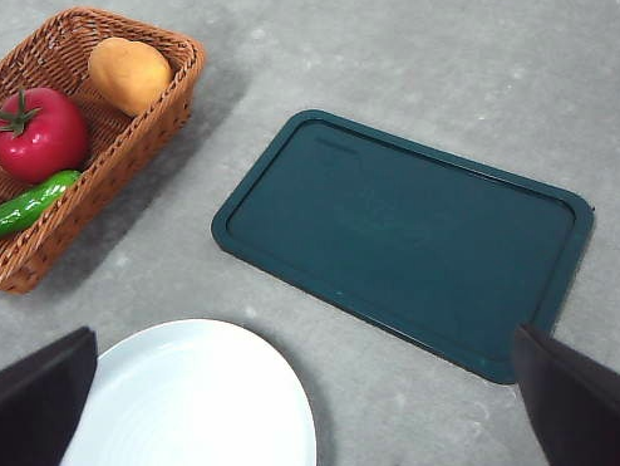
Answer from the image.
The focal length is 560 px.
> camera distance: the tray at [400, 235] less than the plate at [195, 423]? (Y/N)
N
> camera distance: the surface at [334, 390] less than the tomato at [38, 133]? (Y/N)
Y
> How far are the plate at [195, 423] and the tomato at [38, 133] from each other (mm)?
I'd say 276mm.
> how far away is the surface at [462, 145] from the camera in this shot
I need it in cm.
Roughly 49cm from the viewpoint.
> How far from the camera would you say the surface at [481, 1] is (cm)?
The camera is 59cm from the surface at [481, 1].
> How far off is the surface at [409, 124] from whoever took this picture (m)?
I'd say 0.51m.
